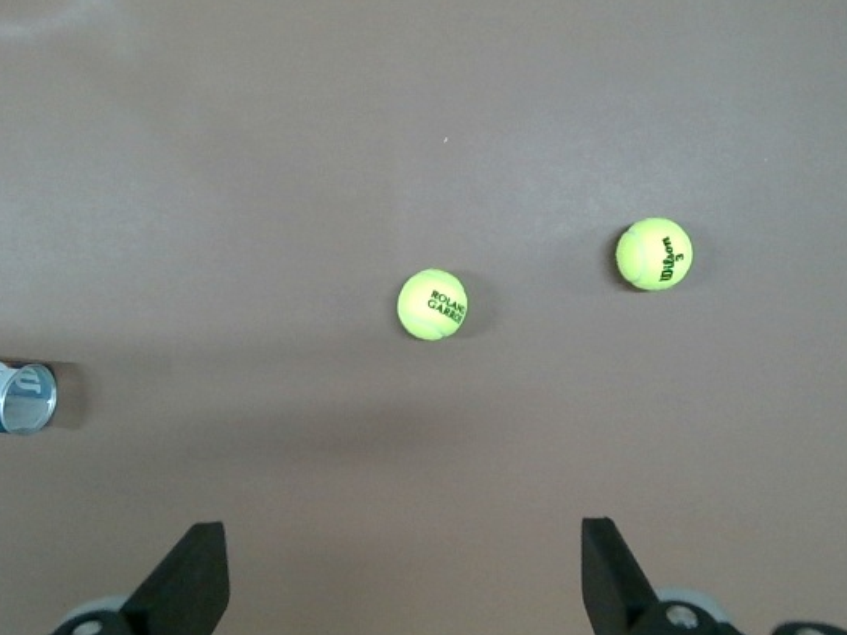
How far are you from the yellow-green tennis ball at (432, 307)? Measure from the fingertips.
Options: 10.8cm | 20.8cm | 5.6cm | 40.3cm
40.3cm
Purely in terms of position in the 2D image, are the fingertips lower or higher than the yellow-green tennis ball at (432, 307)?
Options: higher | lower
lower
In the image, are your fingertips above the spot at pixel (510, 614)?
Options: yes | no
yes
